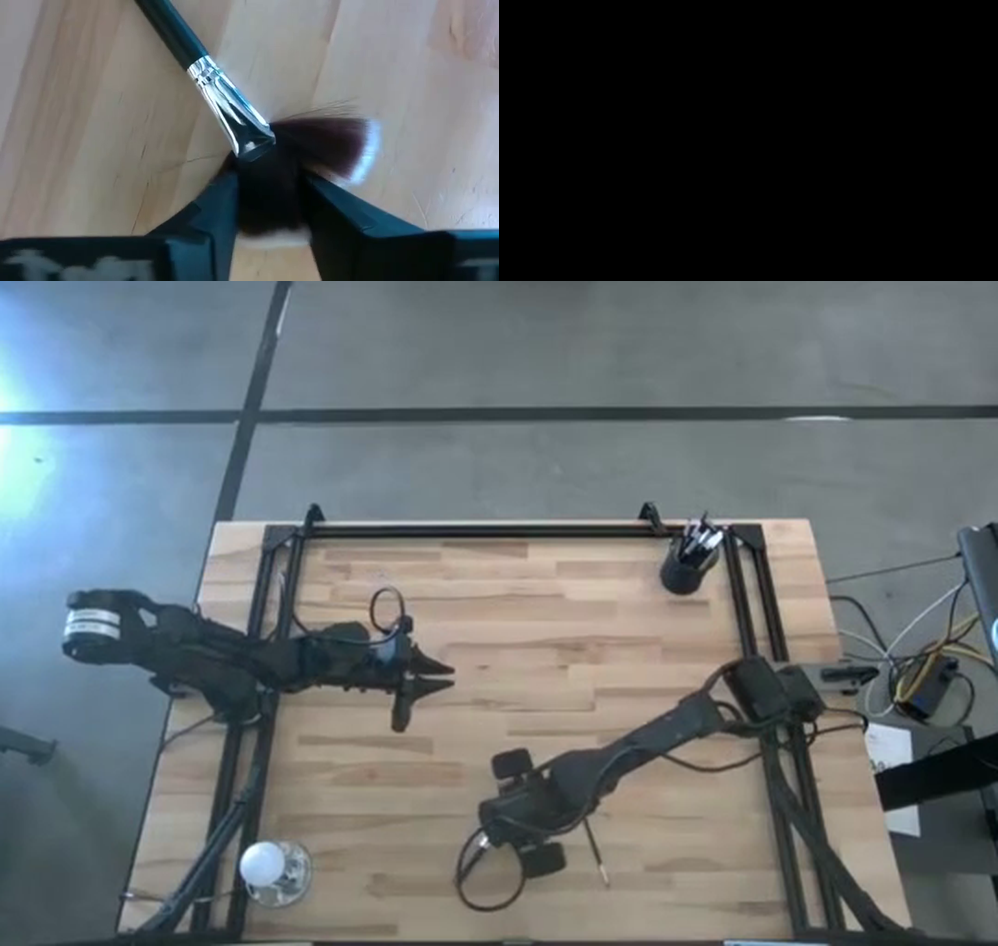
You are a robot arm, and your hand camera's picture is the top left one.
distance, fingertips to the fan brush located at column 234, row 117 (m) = 0.034
